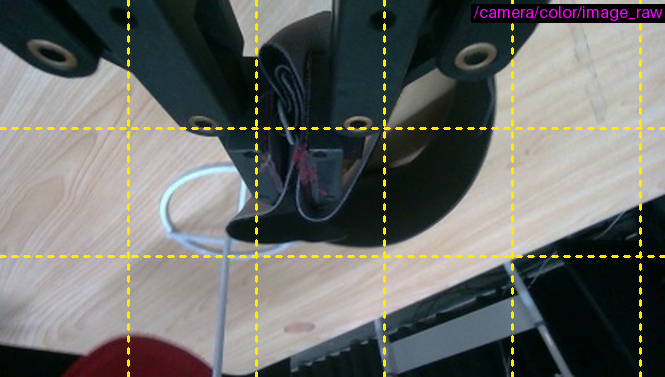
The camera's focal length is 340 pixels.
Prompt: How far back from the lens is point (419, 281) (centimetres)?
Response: 48.5 cm

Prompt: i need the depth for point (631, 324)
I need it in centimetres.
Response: 124.3 cm

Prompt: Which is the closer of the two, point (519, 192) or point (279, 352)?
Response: Point (519, 192)

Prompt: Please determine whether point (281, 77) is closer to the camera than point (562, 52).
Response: Yes

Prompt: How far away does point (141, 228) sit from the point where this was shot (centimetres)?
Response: 32.2 cm

